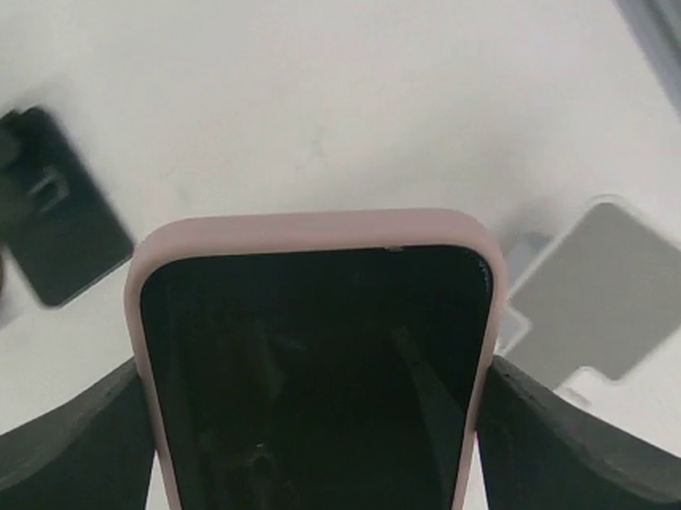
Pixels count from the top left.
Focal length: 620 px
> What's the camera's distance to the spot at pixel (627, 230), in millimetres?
251 millimetres
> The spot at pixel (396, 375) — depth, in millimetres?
125 millimetres
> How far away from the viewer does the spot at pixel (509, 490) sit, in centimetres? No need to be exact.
12 centimetres
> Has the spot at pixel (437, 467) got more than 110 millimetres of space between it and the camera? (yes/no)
yes
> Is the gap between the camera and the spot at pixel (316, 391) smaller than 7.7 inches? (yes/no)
yes
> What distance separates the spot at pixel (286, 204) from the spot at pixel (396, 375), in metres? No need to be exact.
0.26 metres
